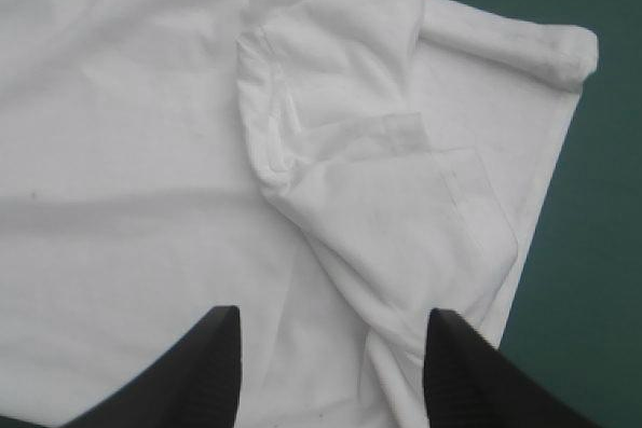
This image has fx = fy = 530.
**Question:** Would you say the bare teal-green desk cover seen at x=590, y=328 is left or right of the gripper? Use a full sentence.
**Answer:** To bring the tool in line with the bare teal-green desk cover, nudge it right.

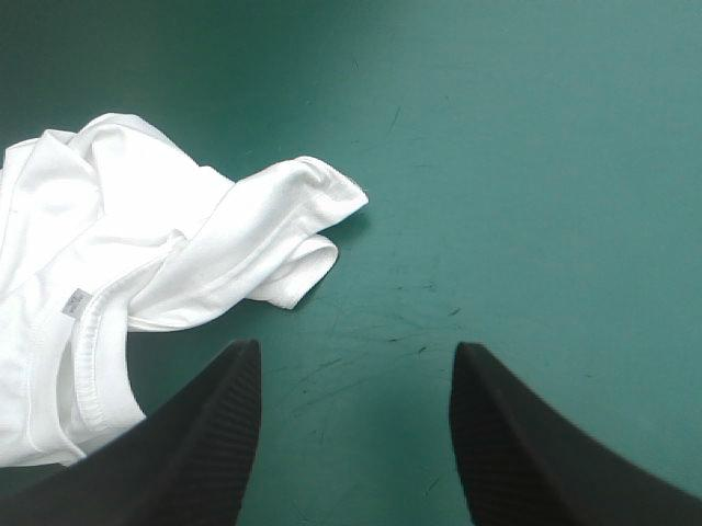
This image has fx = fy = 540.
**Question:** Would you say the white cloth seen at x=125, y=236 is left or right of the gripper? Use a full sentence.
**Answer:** To bring the tool in line with the white cloth, nudge it left.

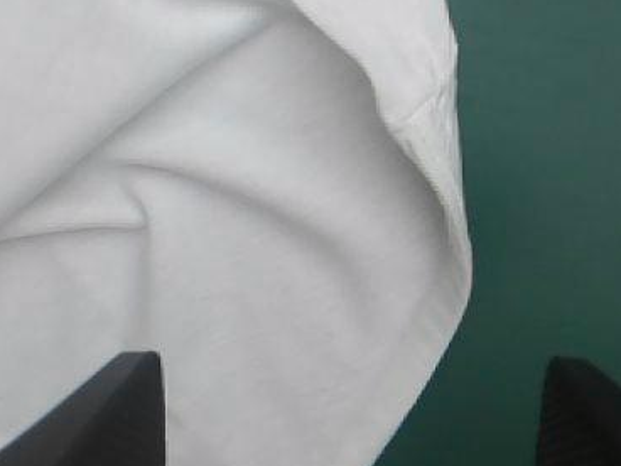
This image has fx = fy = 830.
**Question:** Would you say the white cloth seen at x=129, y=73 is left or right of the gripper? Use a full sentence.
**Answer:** To bring the tool in line with the white cloth, nudge it left.

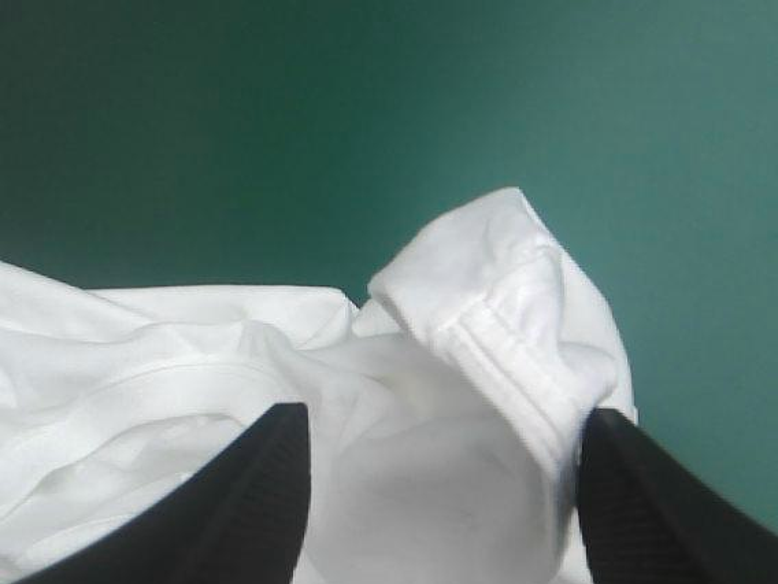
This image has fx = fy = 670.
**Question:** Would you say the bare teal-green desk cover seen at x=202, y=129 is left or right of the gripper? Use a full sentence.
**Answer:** To bring the tool in line with the bare teal-green desk cover, nudge it left.

